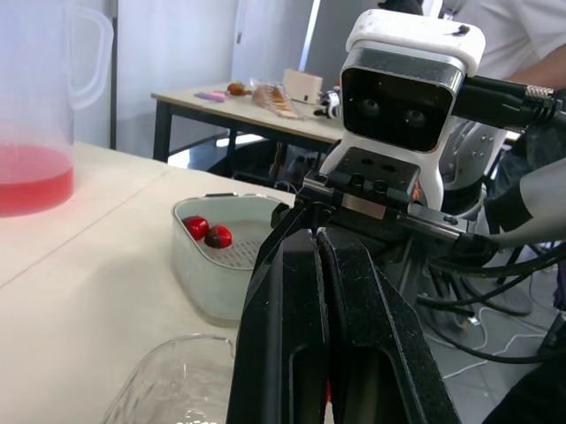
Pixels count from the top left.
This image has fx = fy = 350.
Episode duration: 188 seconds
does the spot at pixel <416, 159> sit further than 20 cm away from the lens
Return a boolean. False
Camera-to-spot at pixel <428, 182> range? 14.6 cm.
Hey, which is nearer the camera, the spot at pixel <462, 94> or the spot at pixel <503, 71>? The spot at pixel <462, 94>.
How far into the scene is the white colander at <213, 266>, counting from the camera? 30.9 cm.
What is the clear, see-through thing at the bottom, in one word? Bowl
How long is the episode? The episode lasts 188 seconds.
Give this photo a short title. Robot gripper at a table
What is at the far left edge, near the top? It is a clear plastic pitcher with some pink liquid in it.
